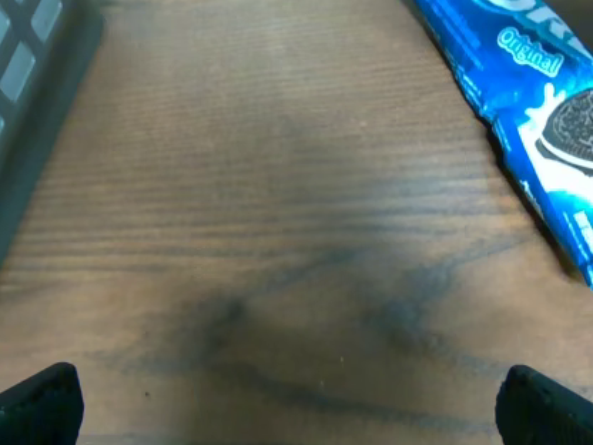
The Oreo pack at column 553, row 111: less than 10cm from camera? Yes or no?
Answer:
no
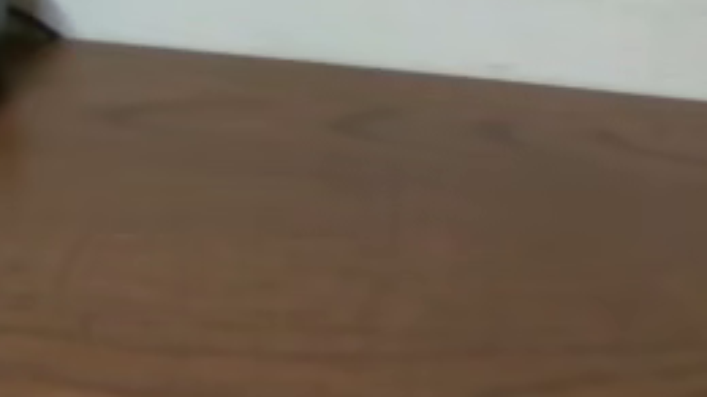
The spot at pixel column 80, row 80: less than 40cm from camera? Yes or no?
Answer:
no
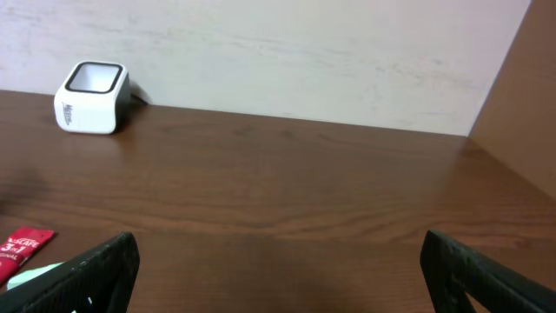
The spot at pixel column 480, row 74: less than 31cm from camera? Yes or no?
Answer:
no
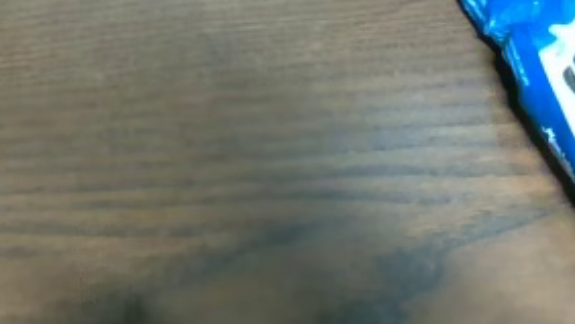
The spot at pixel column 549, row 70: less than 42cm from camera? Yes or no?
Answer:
yes
